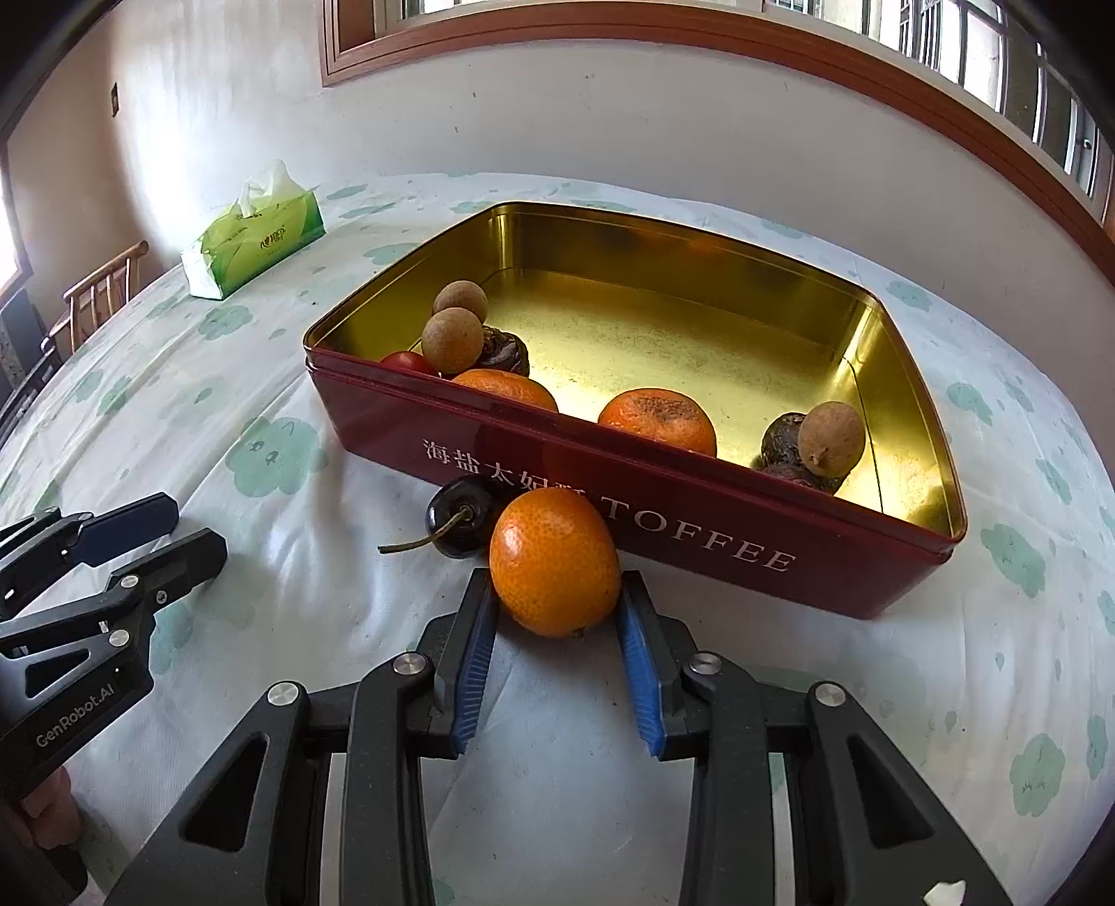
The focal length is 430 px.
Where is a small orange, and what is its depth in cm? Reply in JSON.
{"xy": [551, 555], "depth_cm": 10.2}
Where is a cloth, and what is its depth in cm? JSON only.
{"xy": [296, 611], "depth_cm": 12.0}
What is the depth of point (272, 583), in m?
0.12
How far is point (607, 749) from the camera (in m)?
0.10
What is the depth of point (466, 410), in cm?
11.7
